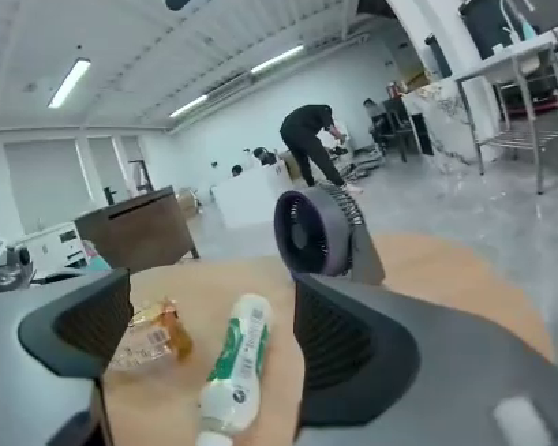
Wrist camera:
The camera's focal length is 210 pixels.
more distant of the spot at (47, 111) / the spot at (124, 108): spot at (124, 108)
direct distance the spot at (242, 247)–the spot at (47, 111) (feet): 13
which farther the spot at (247, 347) vs the spot at (149, 36): spot at (149, 36)
distance camera to the spot at (268, 235) (feet): 7
line length the spot at (257, 184) to the spot at (268, 235) (feet): 2
the spot at (257, 184) depth value (feet): 7
d(the spot at (247, 347), the spot at (124, 108)) (feet): 16
